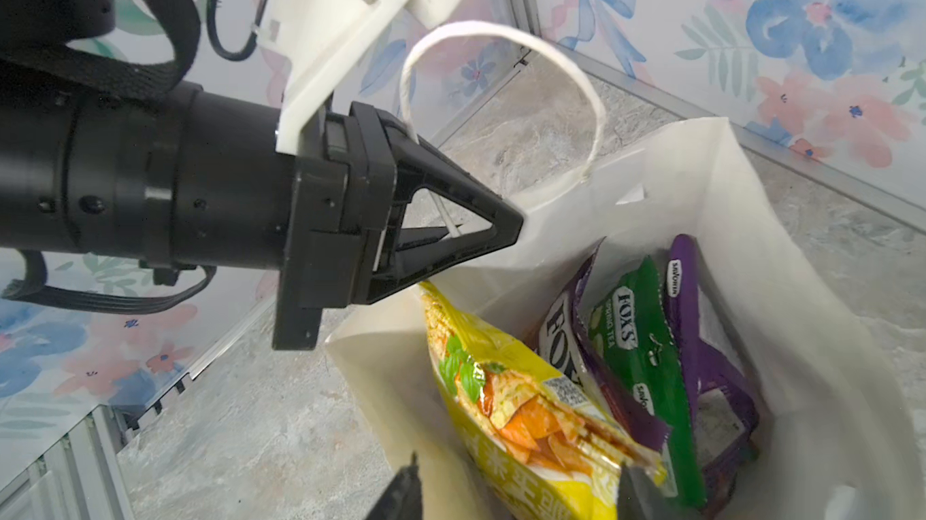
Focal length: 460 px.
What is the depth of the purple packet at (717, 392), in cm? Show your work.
Physical span ≈ 16.1 cm
Opposite edges: (687, 235), (734, 481)
Span in pixels = sqrt((734 - 687)^2 + (481 - 235)^2) = 250 px
Depth = focal length * physical span / span in pixels = 460 * 16.1 / 250 = 29.6 cm
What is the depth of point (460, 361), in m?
0.195
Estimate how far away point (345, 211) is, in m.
0.143
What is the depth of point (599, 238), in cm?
26.8
